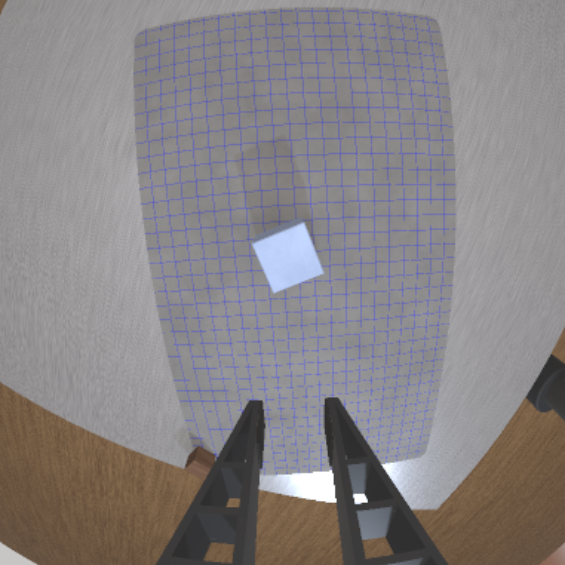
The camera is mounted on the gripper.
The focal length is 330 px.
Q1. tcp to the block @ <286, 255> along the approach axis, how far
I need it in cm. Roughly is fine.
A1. 21 cm

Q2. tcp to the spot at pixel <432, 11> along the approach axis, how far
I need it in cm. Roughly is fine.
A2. 28 cm

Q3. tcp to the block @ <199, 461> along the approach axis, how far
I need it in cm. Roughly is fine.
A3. 21 cm

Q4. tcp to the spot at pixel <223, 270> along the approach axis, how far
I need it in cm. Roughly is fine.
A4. 25 cm

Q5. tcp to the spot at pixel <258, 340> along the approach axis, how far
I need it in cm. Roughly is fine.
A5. 25 cm

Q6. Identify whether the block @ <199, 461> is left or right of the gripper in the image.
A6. left

